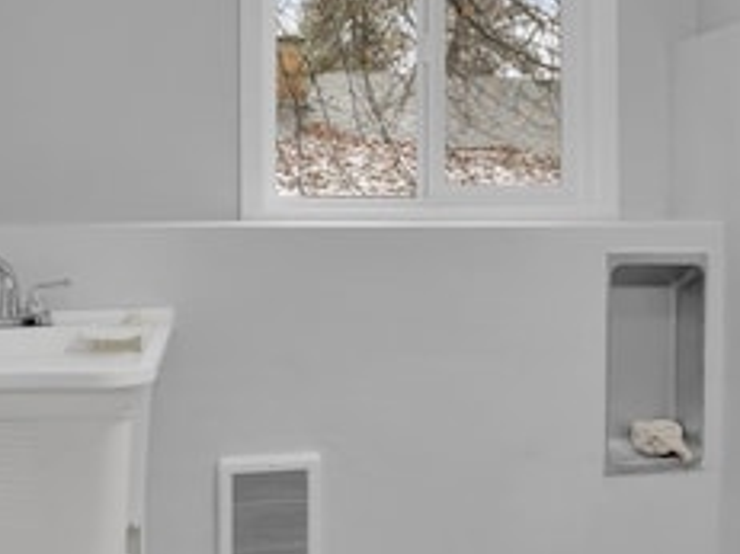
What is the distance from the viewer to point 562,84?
2871mm

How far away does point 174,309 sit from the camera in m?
2.41

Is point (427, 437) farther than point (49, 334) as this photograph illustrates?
Yes

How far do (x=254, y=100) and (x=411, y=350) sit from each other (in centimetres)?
75

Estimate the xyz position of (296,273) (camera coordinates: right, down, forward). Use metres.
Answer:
(-0.16, -0.01, 2.46)

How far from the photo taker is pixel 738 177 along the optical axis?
2472 mm

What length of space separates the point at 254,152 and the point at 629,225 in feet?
3.18

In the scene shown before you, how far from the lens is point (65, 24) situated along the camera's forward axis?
8.46 ft

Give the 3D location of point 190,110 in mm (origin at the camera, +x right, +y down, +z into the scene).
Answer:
(-442, -425, 2648)

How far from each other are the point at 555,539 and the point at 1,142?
1662 millimetres

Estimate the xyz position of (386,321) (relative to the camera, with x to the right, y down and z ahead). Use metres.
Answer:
(0.05, 0.10, 2.50)

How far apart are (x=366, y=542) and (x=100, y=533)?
0.97 metres

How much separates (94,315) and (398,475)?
80 cm

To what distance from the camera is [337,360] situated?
249 cm

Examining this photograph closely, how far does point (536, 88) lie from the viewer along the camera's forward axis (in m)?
2.87

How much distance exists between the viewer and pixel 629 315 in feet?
9.05

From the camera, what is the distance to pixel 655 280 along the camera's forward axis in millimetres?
2738

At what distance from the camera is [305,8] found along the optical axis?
2766 mm

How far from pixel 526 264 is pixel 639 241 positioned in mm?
292
